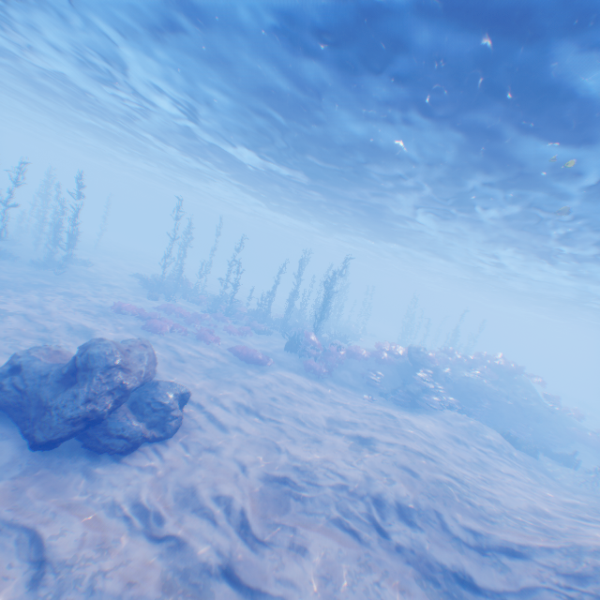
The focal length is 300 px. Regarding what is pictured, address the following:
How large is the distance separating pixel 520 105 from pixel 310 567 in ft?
42.3

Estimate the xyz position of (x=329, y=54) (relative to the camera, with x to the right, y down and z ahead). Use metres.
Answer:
(0.90, -7.45, 9.12)

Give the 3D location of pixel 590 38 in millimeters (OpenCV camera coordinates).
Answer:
(5984, -5385, 6188)

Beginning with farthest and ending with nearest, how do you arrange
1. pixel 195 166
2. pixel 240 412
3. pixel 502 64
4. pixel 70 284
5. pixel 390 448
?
pixel 195 166, pixel 70 284, pixel 240 412, pixel 390 448, pixel 502 64

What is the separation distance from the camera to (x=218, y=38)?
1012 centimetres

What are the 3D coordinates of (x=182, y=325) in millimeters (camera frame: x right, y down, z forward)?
(-7507, 1645, 19141)

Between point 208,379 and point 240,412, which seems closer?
point 240,412

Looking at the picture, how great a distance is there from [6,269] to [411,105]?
82.9ft

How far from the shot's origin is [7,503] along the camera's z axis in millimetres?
6004

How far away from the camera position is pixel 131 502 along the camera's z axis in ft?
22.3

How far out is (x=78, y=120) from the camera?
28.8 meters

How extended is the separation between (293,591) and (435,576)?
11.0ft

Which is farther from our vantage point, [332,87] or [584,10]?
[332,87]

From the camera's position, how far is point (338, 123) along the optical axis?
1291 cm

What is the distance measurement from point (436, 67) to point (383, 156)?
20.8 ft

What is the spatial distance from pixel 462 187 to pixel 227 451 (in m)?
15.8

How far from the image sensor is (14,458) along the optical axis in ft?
23.0

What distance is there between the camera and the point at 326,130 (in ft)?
45.8

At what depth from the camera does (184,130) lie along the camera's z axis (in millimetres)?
21000

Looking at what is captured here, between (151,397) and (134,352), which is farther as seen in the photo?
(134,352)

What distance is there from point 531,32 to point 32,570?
1412 cm

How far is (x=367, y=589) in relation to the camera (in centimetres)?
614

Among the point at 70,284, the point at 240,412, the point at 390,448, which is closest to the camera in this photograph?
the point at 390,448
